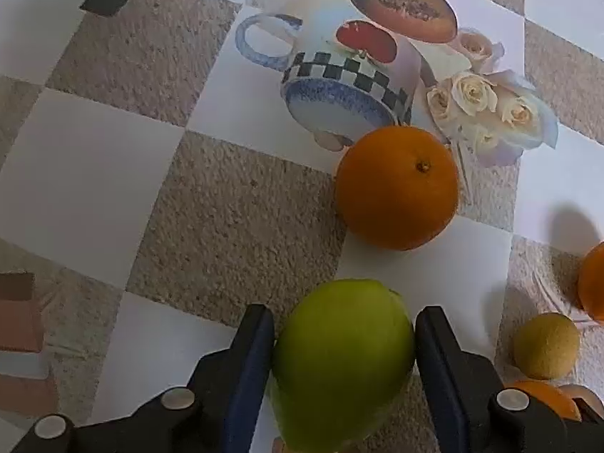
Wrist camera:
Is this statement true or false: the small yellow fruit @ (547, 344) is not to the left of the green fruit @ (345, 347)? True.
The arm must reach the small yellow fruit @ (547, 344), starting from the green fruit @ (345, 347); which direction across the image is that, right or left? Right.
